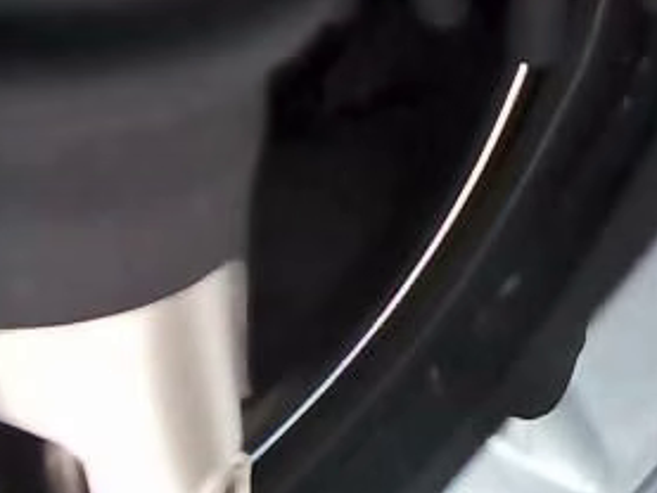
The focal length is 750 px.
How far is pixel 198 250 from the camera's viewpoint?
7.7 cm

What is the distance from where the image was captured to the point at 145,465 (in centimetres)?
8.8

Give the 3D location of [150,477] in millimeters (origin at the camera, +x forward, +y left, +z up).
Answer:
(89, 19, -25)

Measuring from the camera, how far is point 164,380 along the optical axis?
8.3 cm

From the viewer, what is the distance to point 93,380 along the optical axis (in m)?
0.081

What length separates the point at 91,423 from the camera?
84mm

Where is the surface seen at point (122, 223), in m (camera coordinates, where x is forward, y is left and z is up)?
(0.072, 0.018, 0.002)

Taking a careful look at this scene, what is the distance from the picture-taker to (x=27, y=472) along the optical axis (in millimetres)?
87

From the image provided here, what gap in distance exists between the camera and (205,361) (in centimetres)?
8.5

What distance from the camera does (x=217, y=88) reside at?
0.218 ft

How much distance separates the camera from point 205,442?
3.56 inches

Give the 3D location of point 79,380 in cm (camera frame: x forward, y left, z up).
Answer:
(8.0, 2.4, -1.3)
